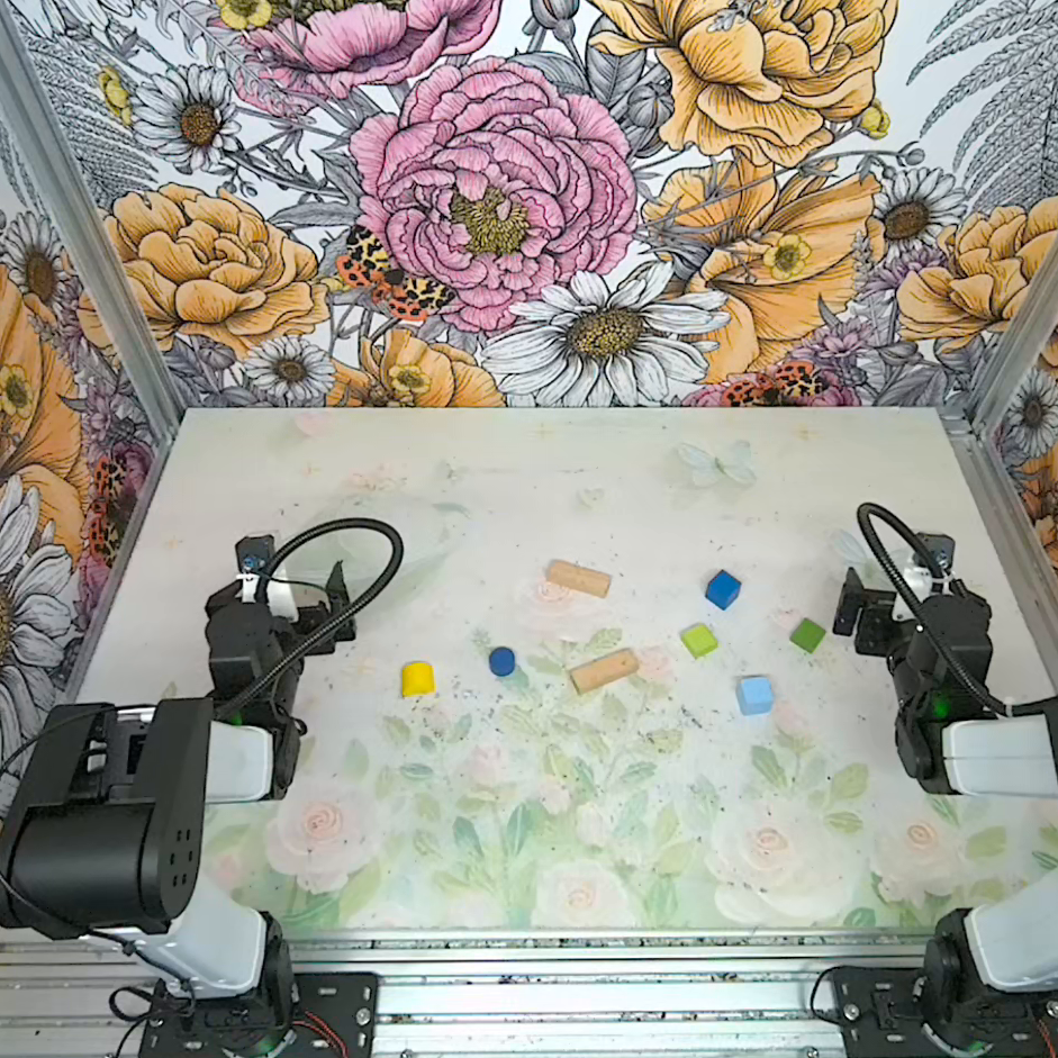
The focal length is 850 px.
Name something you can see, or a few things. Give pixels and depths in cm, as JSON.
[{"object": "dark green wooden cube", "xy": [808, 633], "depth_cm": 100.9}, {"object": "yellow wooden block", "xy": [417, 678], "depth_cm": 96.0}]
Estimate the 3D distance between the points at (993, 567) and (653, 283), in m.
0.560
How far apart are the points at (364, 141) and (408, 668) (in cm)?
59.5
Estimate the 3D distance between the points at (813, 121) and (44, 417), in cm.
92.2
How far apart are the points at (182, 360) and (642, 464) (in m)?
0.654
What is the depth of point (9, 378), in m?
0.892
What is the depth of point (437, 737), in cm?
92.2
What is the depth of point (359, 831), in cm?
86.1
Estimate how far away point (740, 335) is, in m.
1.171
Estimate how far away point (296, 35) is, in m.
0.870
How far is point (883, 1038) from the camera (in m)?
0.741
